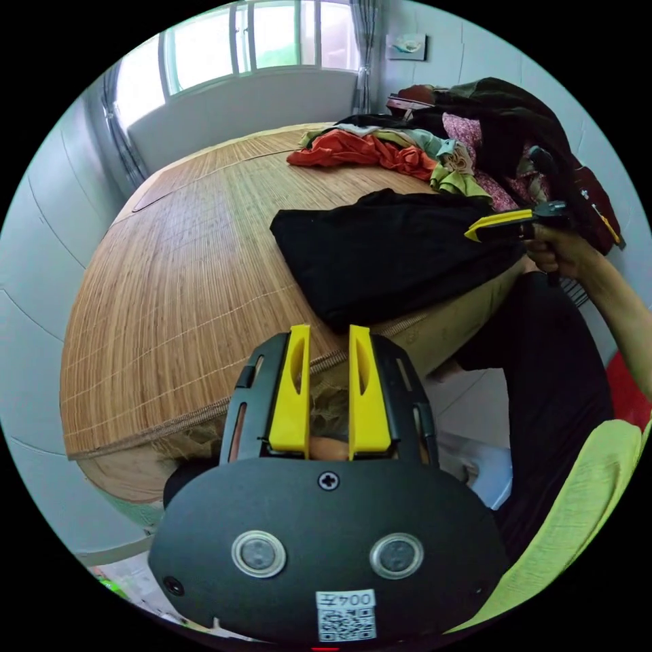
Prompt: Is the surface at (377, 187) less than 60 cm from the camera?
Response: yes

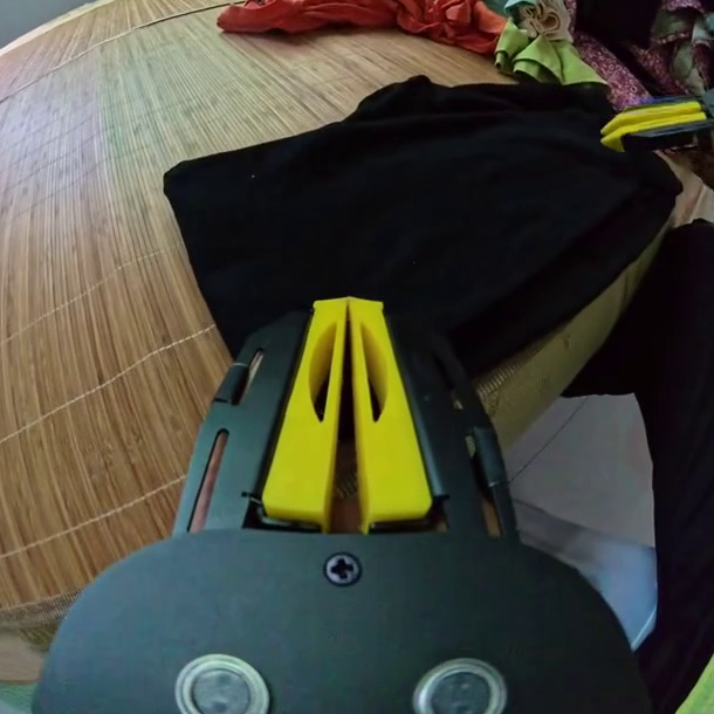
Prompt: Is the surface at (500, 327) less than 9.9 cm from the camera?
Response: no

